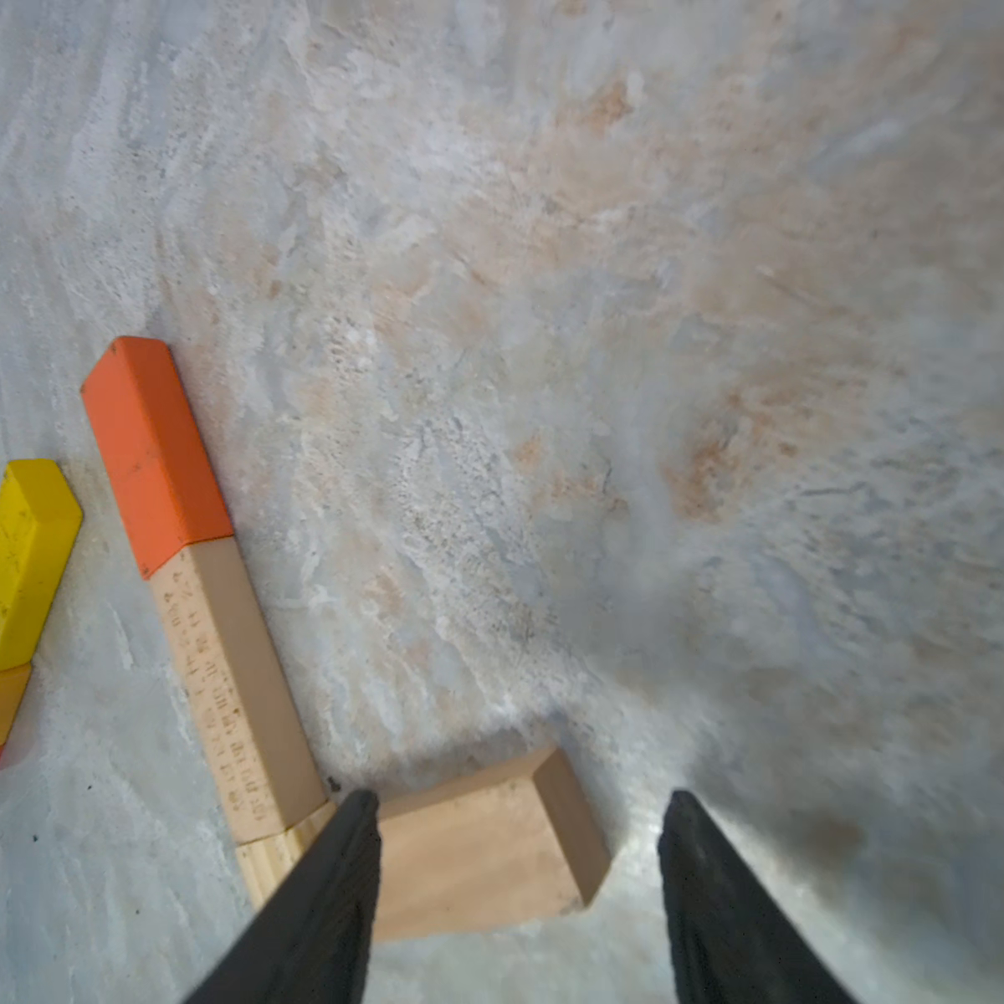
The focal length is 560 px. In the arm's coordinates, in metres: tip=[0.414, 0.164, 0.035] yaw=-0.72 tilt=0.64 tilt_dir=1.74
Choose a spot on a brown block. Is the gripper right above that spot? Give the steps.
Brown block: at (479, 851)
Going straight down, the gripper lands at: (569, 777)
Offset right in the picture ≈ -0.018 m
Offset up in the picture ≈ -0.017 m
Picture right, in the arm's axes = (cos(yaw), sin(yaw)) = (cos(-0.72), sin(-0.72)) = (0.752, -0.659)
Picture up, in the arm's axes = (-sin(yaw), cos(yaw)) = (0.659, 0.752)
Move = offset right × picture right + offset up × picture up = -0.018 × (0.752, -0.659) + (-0.017) × (0.659, 0.752) = (-0.025, -0.001) m
Target = tip + move = (0.414, 0.164) + (-0.025, -0.001) = (0.389, 0.163) m
Distance to move = √((-0.025)² + (-0.001)²) = 0.025 m
Lined up (within 0.02 m)? 0.025 ≥ 0.02, so no
